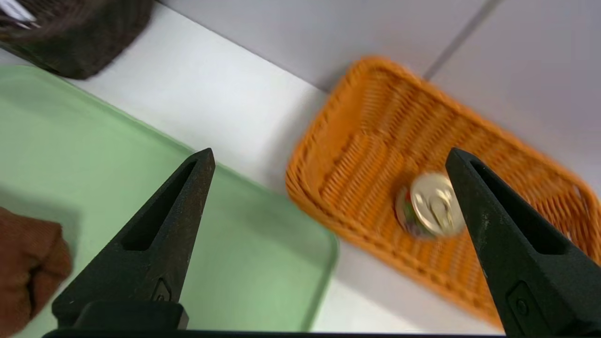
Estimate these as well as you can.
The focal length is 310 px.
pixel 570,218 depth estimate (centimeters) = 31.4
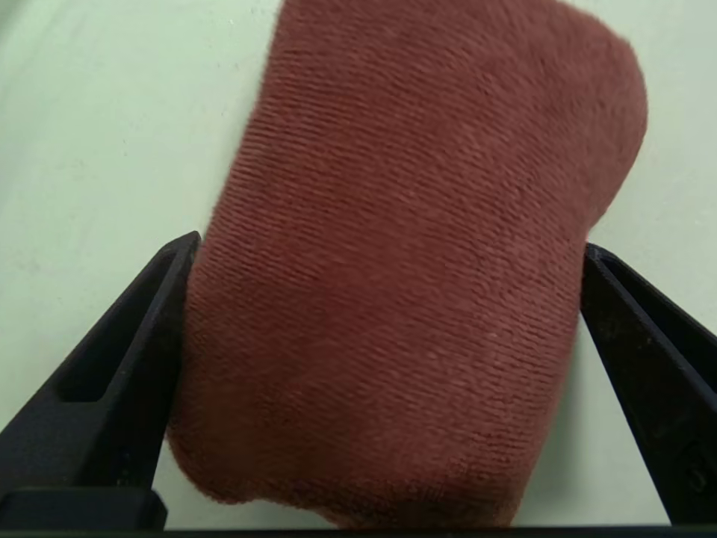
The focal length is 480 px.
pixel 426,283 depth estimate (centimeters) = 8.1
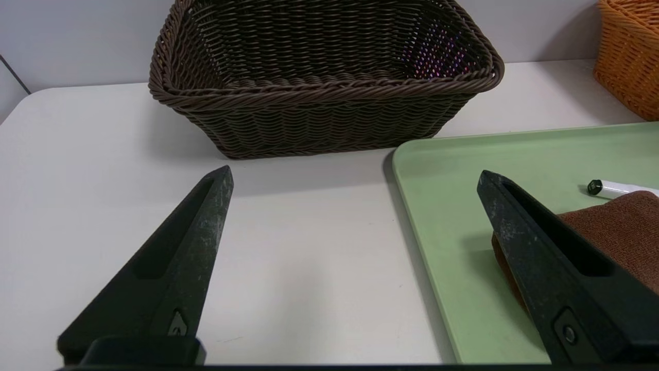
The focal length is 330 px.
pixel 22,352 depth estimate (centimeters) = 22.5
